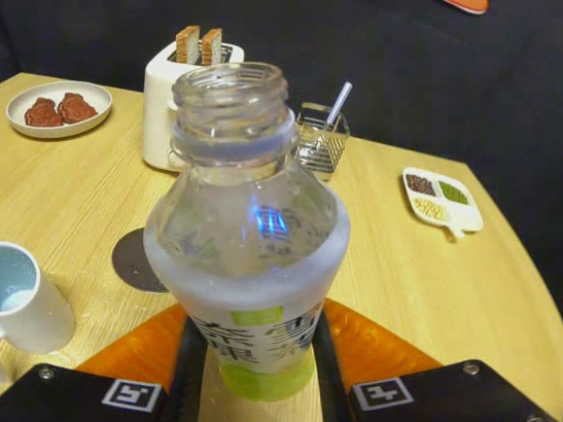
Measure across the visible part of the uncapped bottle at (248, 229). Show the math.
Real span ≈ 5.5 cm
Edges: (152, 209), (346, 250)
Apparent span = √((346 − 152)² + (250 − 209)²) = 198 px
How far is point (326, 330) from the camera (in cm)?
11.5
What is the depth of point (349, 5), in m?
0.52
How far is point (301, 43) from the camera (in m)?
0.58
